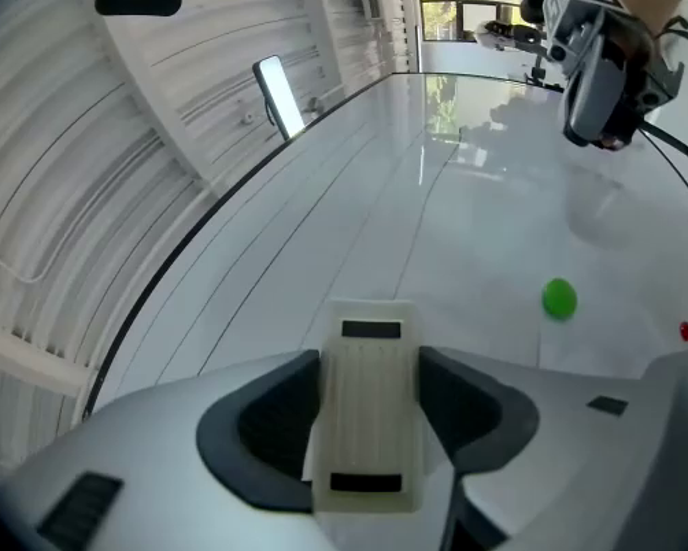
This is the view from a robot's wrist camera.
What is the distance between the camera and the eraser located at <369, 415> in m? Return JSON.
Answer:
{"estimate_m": 0.10}
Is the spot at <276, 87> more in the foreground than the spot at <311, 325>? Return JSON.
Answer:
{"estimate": false}
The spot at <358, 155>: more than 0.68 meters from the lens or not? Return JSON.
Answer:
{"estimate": false}
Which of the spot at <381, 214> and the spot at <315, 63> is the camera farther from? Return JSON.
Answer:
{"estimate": "spot at <315, 63>"}
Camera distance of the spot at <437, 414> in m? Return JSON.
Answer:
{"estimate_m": 0.08}
